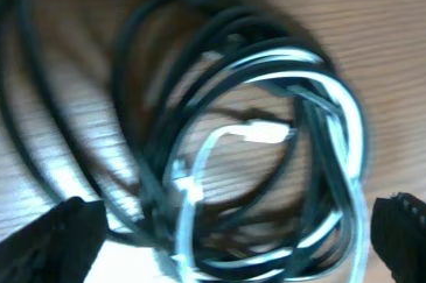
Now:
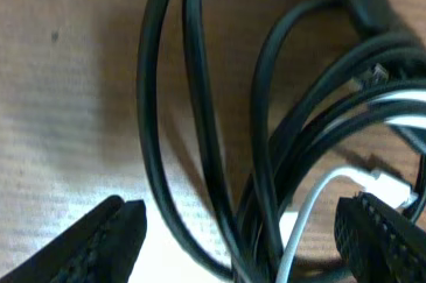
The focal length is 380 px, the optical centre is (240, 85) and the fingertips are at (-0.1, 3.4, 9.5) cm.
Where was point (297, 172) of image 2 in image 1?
[177, 143]
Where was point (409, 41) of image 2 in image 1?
[245, 12]
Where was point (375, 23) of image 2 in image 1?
[212, 4]
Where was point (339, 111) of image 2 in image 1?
[203, 82]
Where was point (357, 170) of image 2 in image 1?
[236, 124]
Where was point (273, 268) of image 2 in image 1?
[173, 224]
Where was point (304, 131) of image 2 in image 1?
[177, 105]
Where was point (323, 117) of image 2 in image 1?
[192, 89]
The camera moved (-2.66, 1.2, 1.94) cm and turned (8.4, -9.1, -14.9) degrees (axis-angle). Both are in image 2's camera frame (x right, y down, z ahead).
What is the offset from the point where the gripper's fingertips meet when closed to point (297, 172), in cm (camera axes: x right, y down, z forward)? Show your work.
Match in image 1: (177, 143)
Lens distortion: small
Corrected for the turn = (177, 143) rotated by (-8.4, 9.1, 14.9) degrees = (216, 189)
Parallax in x = 216 - 297 = -81 px
Pixels from centre = 216 - 240 = -24 px
Depth = (focal length · move right - pixels from centre · move ahead) / parallax = (380 · (-2.66) - (-24) · 1.94) / (-81) = (-1010.8 - (-46.56)) / (-81) = -964.24 / (-81) = 11.9 cm
Right of the camera = (x - centre x) · depth / focal length = (297 - 240) · 11.9 / 380 = 1.8 cm
Down from the camera = (y - centre y) · depth / focal length = (172 - 85) · 11.9 / 380 = 2.7 cm
Offset = (right, down, depth) - fingertips = (1.8, 2.7, 11.9) - (-0.1, 3.4, 9.5) = (1.9, -0.7, 2.4) cm
Would the fingertips close on that exact spot? no
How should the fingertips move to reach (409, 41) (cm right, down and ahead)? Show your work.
Match in image 1: (245, 12)
Lens distortion: small
Corrected for the turn = (245, 12) rotated by (-8.4, 9.1, 14.9) degrees = (316, 79)
Parallax in x = 316 - 409 = -93 px
Pixels from centre = 316 - 240 = 76 px
Depth = (focal length · move right - pixels from centre · move ahead) / parallax = (380 · (-2.66) - 76 · 1.94) / (-93) = (-1010.8 - 147.44) / (-93) = -1158.24 / (-93) = 12.5 cm
Right of the camera = (x - centre x) · depth / focal length = (409 - 240) · 12.5 / 380 = 5.6 cm
Down from the camera = (y - centre y) · depth / focal length = (41 - 85) · 12.5 / 380 = -1.4 cm
Offset = (right, down, depth) - fingertips = (5.6, -1.4, 12.5) - (-0.1, 3.4, 9.5) = (5.7, -4.8, 3.0) cm
Would the fingertips close on that exact spot? no
